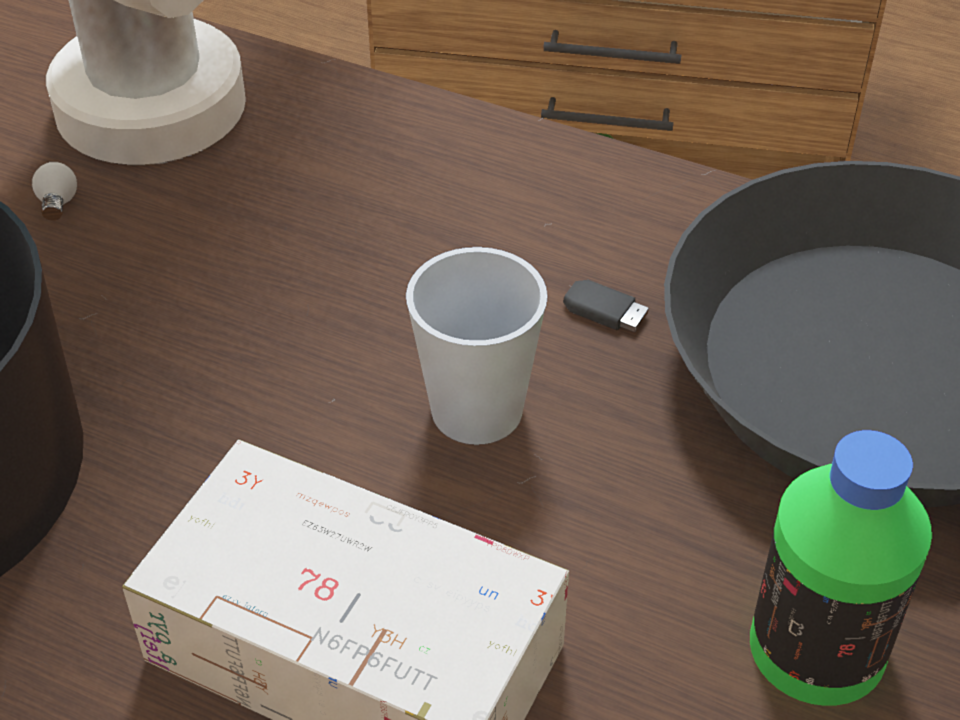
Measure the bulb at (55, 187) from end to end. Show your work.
True size ≈ 2.8 cm
Endpoints: (47, 163), (62, 206)
Size in pixels = √((62 − 47)² + (206 − 163)²) = 46 px
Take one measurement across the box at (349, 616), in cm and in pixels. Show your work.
True size ≈ 17.9 cm
Endpoints: (158, 541), (538, 691)
Size in pixels = √((538 − 158)² + (691 − 541)²) = 409 px
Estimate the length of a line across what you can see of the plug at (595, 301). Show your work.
True size ≈ 4.4 cm
Endpoints: (568, 291), (642, 320)
Size in pixels = √((642 − 568)² + (320 − 291)²) = 79 px
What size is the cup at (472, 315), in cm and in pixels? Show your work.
True size ≈ 9.9 cm
Endpoints: (446, 435), (487, 248)
Size in pixels = √((487 − 446)² + (435 − 248)²) = 191 px
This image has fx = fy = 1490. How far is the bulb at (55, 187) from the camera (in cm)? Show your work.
Distance = focal length × true size ÷ size in pixels = 1490 × 2.8 ÷ 46 = 90.7 cm
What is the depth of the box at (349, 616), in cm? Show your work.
Distance = focal length × true size ÷ size in pixels = 1490 × 17.9 ÷ 409 = 65.2 cm
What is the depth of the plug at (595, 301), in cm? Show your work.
Distance = focal length × true size ÷ size in pixels = 1490 × 4.4 ÷ 79 = 83.0 cm
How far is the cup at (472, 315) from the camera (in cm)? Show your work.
Distance = focal length × true size ÷ size in pixels = 1490 × 9.9 ÷ 191 = 77.2 cm
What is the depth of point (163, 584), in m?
0.635
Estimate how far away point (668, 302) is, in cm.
77.4
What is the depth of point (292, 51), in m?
1.005
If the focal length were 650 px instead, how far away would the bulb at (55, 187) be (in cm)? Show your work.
Distance = focal length × true size ÷ size in pixels = 650 × 2.8 ÷ 46 = 39.6 cm
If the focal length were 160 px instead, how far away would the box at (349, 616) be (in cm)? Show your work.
Distance = focal length × true size ÷ size in pixels = 160 × 17.9 ÷ 409 = 7.0 cm
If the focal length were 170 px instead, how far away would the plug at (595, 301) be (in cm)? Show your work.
Distance = focal length × true size ÷ size in pixels = 170 × 4.4 ÷ 79 = 9.5 cm
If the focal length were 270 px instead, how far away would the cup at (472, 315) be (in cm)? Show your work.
Distance = focal length × true size ÷ size in pixels = 270 × 9.9 ÷ 191 = 14.0 cm
